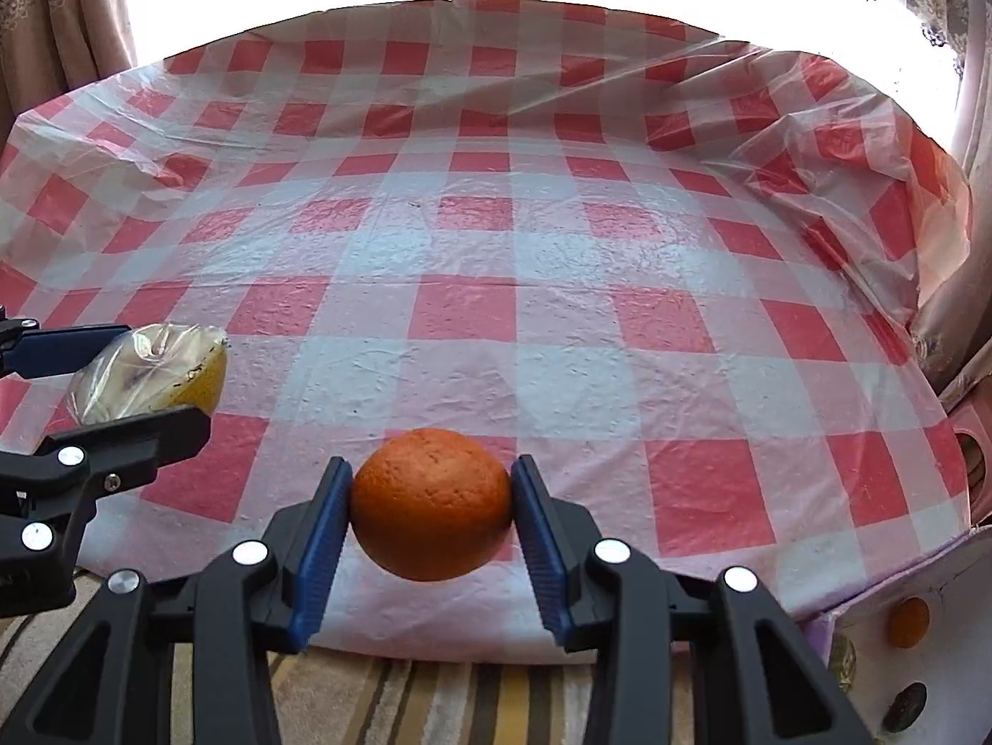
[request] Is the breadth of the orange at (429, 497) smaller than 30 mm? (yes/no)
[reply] No.
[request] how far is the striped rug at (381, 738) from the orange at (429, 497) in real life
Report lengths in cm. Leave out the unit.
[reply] 8.4
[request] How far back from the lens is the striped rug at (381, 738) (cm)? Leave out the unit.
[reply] 9.8
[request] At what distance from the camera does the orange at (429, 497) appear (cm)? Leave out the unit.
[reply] 10.2
